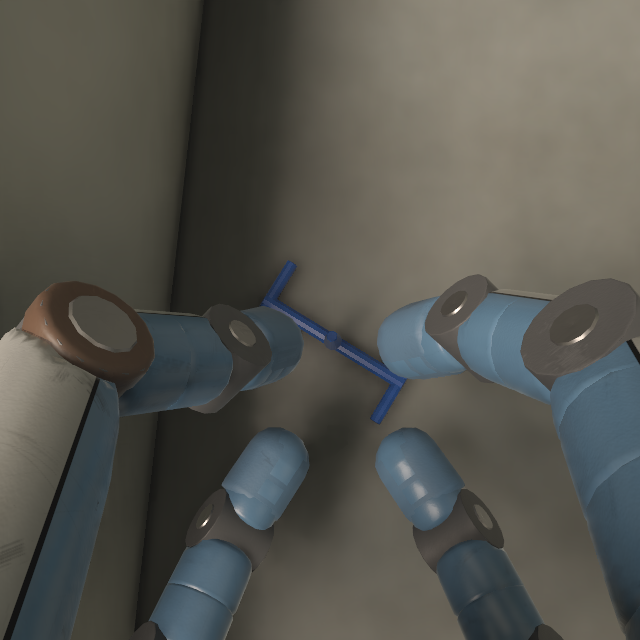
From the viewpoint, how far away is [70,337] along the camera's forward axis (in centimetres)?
8.5

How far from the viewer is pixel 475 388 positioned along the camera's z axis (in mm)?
230

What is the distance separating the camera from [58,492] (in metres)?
0.065

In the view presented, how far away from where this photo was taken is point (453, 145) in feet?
0.787

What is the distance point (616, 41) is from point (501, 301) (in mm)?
200

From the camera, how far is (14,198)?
0.402 feet

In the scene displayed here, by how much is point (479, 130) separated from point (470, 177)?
2.2 centimetres

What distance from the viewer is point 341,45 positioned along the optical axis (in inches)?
9.68

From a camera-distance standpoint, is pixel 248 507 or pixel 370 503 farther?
pixel 370 503

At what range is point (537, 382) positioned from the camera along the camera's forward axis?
0.099m

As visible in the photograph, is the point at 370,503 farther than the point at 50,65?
Yes

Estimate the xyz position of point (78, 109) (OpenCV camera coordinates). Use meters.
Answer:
(-0.067, -0.058, 0.147)

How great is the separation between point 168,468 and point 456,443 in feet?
0.409

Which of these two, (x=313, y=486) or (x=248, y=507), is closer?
(x=248, y=507)

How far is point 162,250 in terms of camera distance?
22.3cm

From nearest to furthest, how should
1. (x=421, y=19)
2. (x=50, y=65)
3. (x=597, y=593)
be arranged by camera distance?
(x=50, y=65)
(x=597, y=593)
(x=421, y=19)

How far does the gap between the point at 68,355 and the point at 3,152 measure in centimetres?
6.2

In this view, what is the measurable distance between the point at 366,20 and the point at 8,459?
246 mm

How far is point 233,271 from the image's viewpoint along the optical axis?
0.238 metres

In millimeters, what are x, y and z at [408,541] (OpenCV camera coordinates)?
(37, 93, 226)

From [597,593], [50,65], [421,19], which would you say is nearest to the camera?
[50,65]

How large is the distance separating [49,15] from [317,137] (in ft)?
0.426

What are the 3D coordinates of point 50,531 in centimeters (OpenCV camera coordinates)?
(-3.1, 2.4, 6.1)
